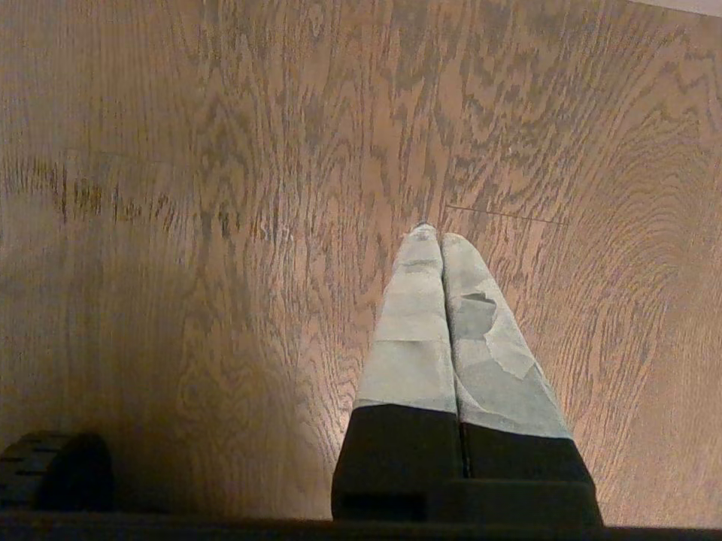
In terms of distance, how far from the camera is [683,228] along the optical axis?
507mm

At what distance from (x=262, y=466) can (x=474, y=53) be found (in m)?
0.520

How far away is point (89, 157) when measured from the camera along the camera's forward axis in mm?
514

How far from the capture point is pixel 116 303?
1.796ft

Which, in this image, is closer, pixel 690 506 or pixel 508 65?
pixel 508 65

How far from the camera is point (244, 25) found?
479mm

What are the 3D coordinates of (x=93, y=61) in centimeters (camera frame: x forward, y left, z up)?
(49.3, 26.4, 20.8)

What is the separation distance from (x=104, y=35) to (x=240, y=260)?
255mm

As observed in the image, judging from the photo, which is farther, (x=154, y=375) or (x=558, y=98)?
(x=154, y=375)

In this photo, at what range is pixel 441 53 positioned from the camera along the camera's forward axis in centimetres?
47.6

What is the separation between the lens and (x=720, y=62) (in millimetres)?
468

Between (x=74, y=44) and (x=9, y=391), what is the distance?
39.1 centimetres

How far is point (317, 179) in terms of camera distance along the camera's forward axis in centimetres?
50.9

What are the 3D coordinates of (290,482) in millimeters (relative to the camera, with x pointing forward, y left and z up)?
(589, 85, -257)

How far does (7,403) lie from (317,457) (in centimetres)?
36.2

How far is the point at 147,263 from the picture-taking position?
53.6cm

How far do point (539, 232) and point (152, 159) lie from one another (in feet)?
1.363

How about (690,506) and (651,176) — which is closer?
(651,176)

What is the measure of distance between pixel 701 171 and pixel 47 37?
0.683 m

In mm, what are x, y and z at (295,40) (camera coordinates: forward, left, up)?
(480, 64, 226)

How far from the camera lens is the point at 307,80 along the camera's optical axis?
48.8 cm
